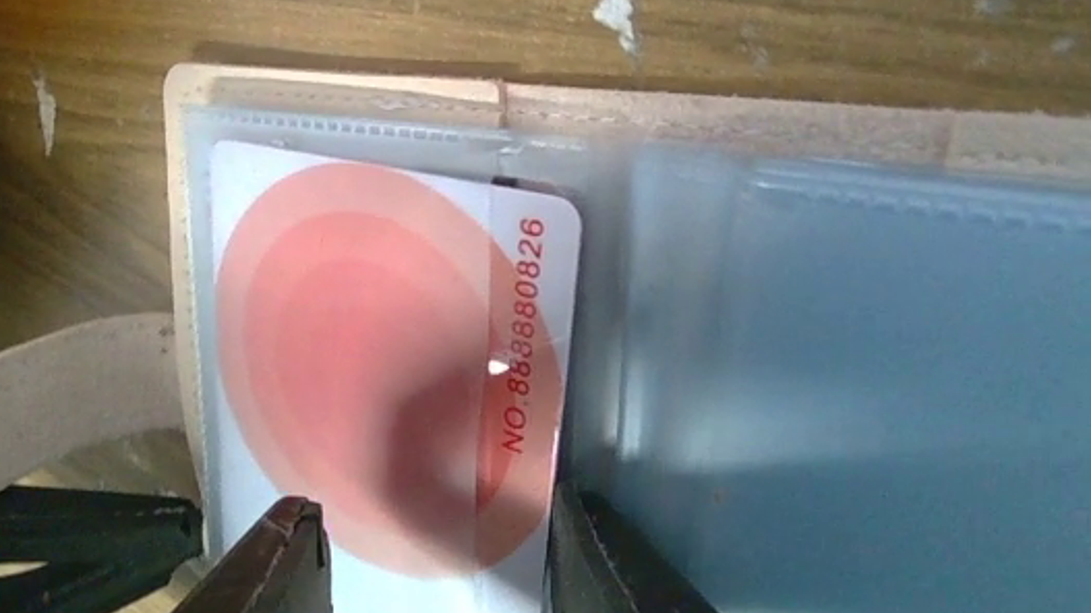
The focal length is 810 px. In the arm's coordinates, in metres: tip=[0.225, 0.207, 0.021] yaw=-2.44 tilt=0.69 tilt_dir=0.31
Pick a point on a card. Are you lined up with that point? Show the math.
Card: at (394, 305)
Going straight down, the gripper lands at: (462, 524)
Offset right in the image: about -0.009 m
Offset up in the image: about 0.027 m
Image right, in the arm's axes = (cos(yaw), sin(yaw)) = (cos(-2.44), sin(-2.44)) = (-0.764, -0.645)
Image up, in the arm's axes = (-sin(yaw), cos(yaw)) = (0.645, -0.764)
Move = offset right * image right + offset up * image up = -0.009 * (-0.764, -0.645) + 0.027 * (0.645, -0.764) = (0.024, -0.015) m
Goal = tip + move = (0.225, 0.207) + (0.024, -0.015) = (0.249, 0.192) m
Length of the move = sqrt(0.024^2 + (-0.015)^2) = 0.028 m
Lined up (within 0.02 m)? 0.028 >= 0.02, so no
